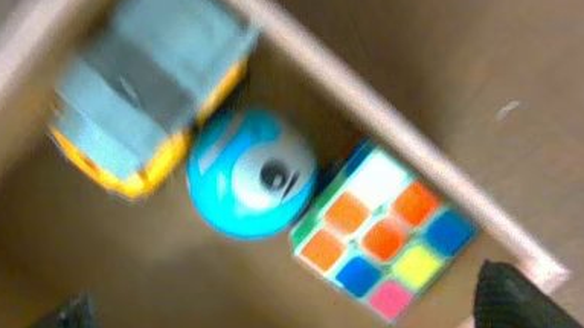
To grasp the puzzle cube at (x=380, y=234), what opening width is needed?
6.1 centimeters
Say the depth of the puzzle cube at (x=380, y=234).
21.3 centimeters
